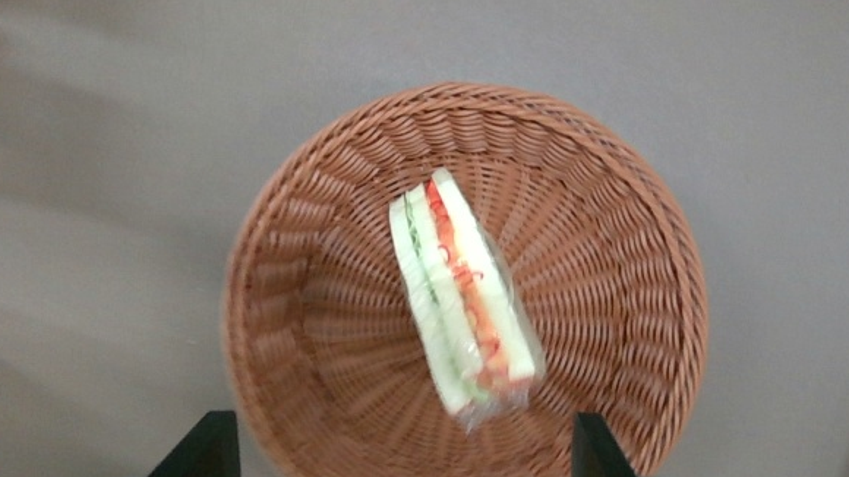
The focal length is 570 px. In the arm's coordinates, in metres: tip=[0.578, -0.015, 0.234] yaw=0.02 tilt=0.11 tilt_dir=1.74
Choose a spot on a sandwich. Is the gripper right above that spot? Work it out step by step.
Sandwich: at (463, 290)
Spot straight below the gripper: (431, 328)
Error right in the picture ≈ 0.016 m
Error up in the picture ≈ 0.020 m
Picture right, in the arm's axes = (cos(yaw), sin(yaw)) = (cos(0.02), sin(0.02)) = (1.000, 0.020)
Picture up, in the arm's axes = (-sin(yaw), cos(yaw)) = (-0.020, 1.000)
Move = error right * picture right + error up * picture up = 0.016 * (1.000, 0.020) + 0.020 * (-0.020, 1.000) = (0.016, 0.020) m
New position = tip + move = (0.578, -0.015) + (0.016, 0.020) = (0.594, 0.005) m
Distance to move = sqrt(0.016^2 + 0.020^2) = 0.026 m
Lined up (within 0.02 m)? 0.026 >= 0.02, so no
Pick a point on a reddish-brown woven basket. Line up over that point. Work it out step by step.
Reddish-brown woven basket: at (308, 321)
Spot straight below the gripper: (431, 328)
Error right in the picture ≈ -0.089 m
Error up in the picture ≈ -0.014 m
Picture right, in the arm's axes = (cos(yaw), sin(yaw)) = (cos(0.02), sin(0.02)) = (1.000, 0.020)
Picture up, in the arm's axes = (-sin(yaw), cos(yaw)) = (-0.020, 1.000)
Move = error right * picture right + error up * picture up = -0.089 * (1.000, 0.020) + (-0.014) * (-0.020, 1.000) = (-0.089, -0.016) m
New position = tip + move = (0.578, -0.015) + (-0.089, -0.016) = (0.489, -0.031) m
Distance to move = sqrt((-0.089)^2 + (-0.016)^2) = 0.090 m
Lined up before moving (within 0.02 m)? 0.090 >= 0.02, so no
